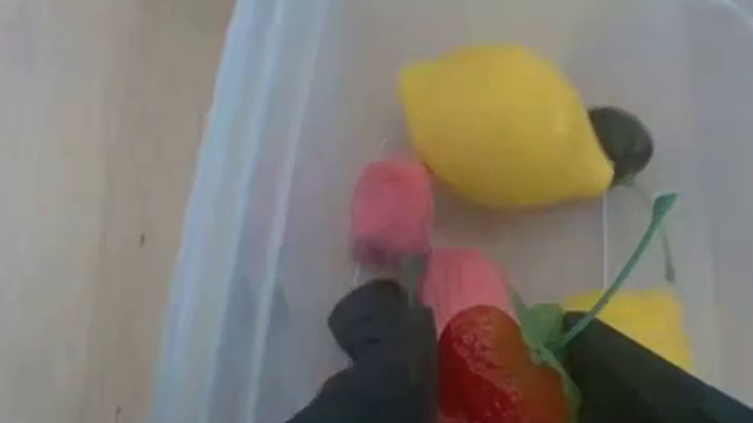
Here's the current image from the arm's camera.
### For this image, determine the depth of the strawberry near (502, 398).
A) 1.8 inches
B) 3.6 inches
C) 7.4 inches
B

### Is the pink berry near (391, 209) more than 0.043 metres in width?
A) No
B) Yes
A

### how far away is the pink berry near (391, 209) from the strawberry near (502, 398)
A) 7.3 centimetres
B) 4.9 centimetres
A

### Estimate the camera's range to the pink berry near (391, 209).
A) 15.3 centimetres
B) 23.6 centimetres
A

